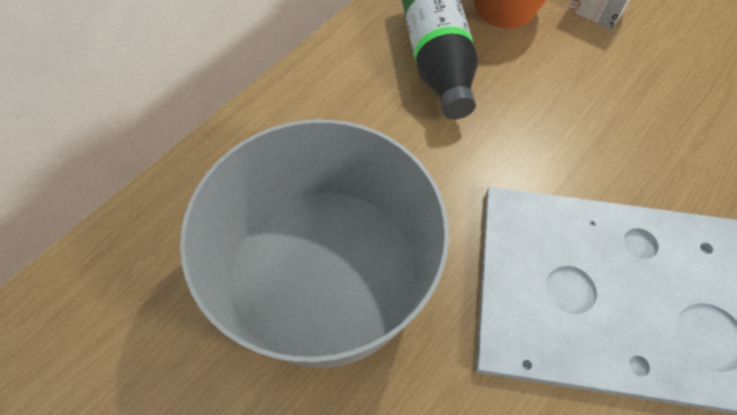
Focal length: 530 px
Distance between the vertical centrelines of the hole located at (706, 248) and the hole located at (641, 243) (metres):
0.05
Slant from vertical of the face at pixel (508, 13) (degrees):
15
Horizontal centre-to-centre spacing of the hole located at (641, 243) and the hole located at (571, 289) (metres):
0.08
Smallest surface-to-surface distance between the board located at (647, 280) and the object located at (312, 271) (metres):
0.05
